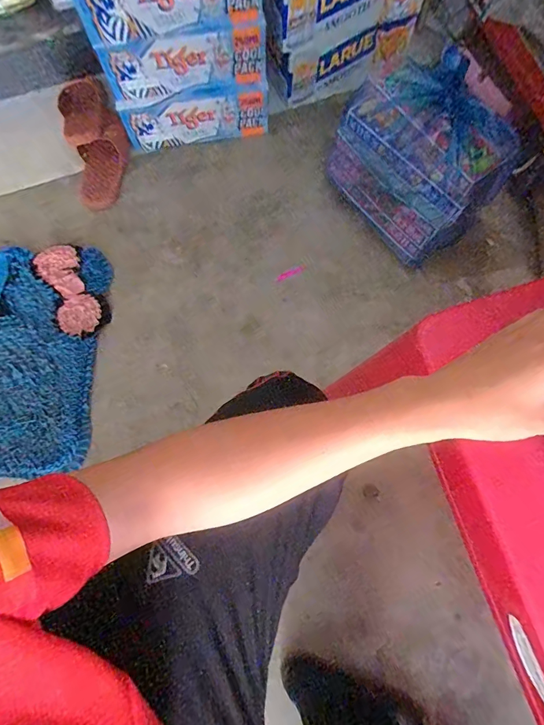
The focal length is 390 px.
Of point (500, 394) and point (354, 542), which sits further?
point (354, 542)

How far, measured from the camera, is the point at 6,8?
0.988m

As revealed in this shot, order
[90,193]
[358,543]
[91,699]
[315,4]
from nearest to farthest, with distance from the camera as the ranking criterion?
[91,699] < [358,543] < [315,4] < [90,193]

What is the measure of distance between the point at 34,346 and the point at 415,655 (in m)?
1.015

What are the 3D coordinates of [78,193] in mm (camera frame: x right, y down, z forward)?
(-500, -437, 1032)

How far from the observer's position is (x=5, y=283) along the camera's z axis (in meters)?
0.910

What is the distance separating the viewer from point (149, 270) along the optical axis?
96.3 centimetres

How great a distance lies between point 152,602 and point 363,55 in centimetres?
128.2

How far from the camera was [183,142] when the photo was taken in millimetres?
1046

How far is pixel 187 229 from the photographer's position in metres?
1.015

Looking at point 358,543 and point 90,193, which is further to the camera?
point 90,193

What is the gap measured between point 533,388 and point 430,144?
0.679 metres

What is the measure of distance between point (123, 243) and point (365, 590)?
1028mm

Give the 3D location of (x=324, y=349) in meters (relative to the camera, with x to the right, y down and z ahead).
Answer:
(0.121, -0.029, 0.900)

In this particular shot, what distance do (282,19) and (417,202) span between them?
506mm

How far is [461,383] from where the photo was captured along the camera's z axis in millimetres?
286

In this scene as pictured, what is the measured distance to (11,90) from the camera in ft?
3.571

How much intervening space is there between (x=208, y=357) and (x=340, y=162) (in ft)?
1.797

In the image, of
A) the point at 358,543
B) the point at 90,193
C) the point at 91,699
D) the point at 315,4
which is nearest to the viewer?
the point at 91,699

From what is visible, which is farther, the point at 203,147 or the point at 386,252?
the point at 203,147

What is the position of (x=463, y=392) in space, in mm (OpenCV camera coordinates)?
(140, 22, 283)

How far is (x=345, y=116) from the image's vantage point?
861mm

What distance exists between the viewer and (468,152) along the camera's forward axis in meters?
0.748
